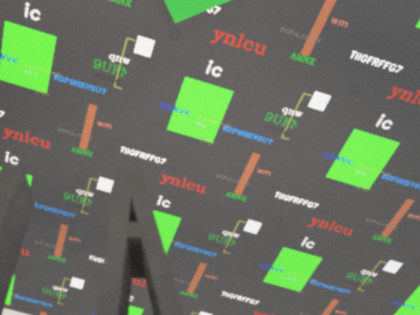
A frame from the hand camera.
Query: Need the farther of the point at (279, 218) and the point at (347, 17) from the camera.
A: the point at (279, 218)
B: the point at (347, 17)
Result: A: the point at (279, 218)
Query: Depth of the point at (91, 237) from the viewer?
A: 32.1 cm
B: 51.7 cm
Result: B: 51.7 cm
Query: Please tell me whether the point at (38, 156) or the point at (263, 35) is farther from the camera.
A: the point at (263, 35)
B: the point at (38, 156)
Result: B: the point at (38, 156)
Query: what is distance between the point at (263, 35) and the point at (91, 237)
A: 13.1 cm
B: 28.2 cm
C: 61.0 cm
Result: B: 28.2 cm
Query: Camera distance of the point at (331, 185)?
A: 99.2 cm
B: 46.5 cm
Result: B: 46.5 cm
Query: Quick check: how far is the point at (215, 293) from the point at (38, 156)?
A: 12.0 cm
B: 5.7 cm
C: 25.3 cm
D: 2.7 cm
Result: C: 25.3 cm
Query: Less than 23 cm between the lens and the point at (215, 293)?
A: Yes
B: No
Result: B: No
